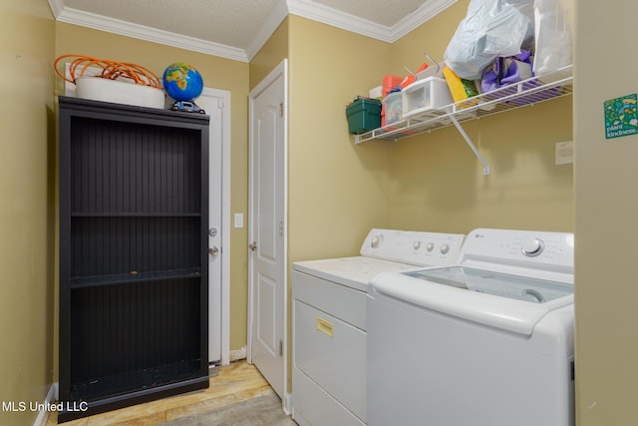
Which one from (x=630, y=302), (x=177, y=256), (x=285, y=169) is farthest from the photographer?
(x=177, y=256)

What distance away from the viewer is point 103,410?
6.58 ft

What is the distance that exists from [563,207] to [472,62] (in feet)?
2.39

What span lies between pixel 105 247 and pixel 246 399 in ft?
4.53

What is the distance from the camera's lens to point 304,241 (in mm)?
2104

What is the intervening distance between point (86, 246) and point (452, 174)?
2.37 m

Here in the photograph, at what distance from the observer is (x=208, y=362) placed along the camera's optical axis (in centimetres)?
242

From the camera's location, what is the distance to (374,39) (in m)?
2.35

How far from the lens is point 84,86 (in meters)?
2.04

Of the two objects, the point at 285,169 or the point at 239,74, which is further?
the point at 239,74

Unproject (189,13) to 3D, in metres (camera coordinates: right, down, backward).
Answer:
(-0.84, -1.30, -2.19)

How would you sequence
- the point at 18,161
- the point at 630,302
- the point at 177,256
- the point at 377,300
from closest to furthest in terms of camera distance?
1. the point at 630,302
2. the point at 377,300
3. the point at 18,161
4. the point at 177,256

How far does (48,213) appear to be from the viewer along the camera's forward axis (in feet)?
6.70

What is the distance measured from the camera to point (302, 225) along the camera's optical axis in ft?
6.88

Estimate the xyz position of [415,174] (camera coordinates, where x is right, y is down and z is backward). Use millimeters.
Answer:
(633, -256, -2215)

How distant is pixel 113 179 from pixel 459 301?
229 cm

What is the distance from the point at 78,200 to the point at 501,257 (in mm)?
2462

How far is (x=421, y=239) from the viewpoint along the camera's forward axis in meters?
1.84

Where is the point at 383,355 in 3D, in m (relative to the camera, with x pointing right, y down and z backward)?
(0.22, 0.50, -1.17)

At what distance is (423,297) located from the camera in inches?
40.1

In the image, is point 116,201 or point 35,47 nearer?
point 35,47

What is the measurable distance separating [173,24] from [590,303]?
273 cm

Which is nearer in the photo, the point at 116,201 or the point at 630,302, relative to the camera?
the point at 630,302
